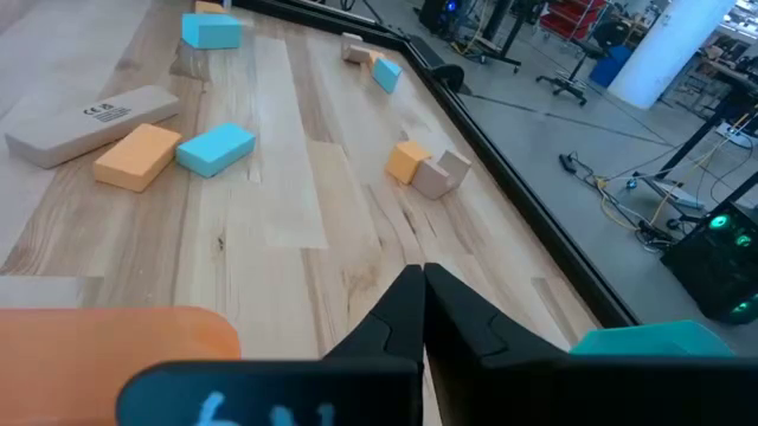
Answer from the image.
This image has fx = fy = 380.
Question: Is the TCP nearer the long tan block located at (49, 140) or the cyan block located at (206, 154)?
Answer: the cyan block

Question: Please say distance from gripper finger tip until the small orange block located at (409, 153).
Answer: 10.9 inches

